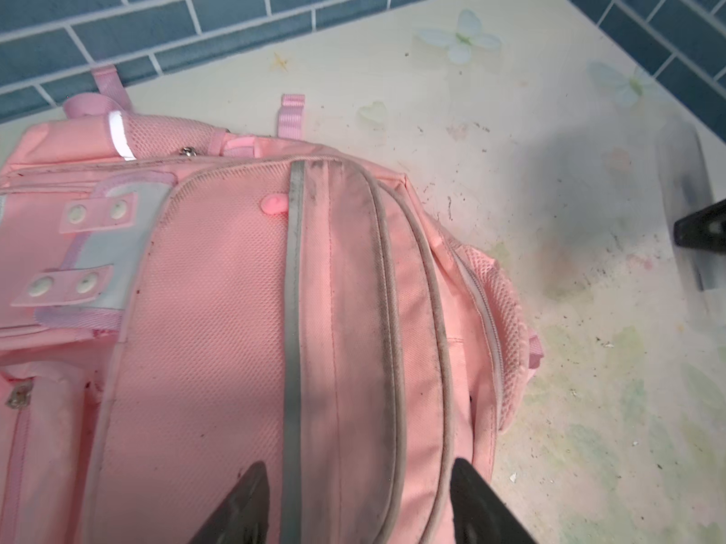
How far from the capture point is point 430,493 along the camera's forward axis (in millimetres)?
142

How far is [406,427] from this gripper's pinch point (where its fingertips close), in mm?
57

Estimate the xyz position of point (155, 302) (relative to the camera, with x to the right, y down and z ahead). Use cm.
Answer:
(-12.1, 1.7, 17.5)

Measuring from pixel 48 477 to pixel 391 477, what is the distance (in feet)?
0.559

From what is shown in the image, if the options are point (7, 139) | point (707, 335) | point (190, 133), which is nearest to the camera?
point (190, 133)

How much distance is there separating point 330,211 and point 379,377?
0.102 meters

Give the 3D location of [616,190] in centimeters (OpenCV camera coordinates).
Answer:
(29.5, -8.7, 36.9)

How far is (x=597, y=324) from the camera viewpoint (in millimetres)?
297

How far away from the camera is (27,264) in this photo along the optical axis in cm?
21.3

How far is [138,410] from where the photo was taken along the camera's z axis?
14.5 cm

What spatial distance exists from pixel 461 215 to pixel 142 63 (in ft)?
1.396

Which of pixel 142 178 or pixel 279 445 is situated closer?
pixel 279 445

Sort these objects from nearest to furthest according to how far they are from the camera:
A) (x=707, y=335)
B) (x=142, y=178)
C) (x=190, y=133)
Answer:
(x=142, y=178)
(x=190, y=133)
(x=707, y=335)

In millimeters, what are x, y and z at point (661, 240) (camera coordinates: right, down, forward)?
(328, -31, 345)

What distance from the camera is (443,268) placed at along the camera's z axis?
228 mm

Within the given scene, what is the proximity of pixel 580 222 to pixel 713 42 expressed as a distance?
349mm

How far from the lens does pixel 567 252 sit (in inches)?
12.91

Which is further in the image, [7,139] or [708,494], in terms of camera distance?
[7,139]

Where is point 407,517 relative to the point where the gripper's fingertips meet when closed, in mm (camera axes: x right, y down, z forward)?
(24, 49, 45)

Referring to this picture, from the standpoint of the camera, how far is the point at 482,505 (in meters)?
0.068

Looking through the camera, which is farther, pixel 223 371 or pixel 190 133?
pixel 190 133

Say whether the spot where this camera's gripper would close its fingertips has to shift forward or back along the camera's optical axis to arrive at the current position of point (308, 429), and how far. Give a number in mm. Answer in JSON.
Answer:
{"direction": "forward", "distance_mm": 54}

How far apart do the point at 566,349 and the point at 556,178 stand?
0.628 ft

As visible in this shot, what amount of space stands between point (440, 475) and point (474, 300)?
0.359 ft

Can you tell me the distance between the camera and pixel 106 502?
0.127 metres

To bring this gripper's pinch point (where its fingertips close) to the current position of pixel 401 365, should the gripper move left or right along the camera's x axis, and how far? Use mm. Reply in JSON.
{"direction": "right", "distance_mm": 22}

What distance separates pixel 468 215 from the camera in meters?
0.336
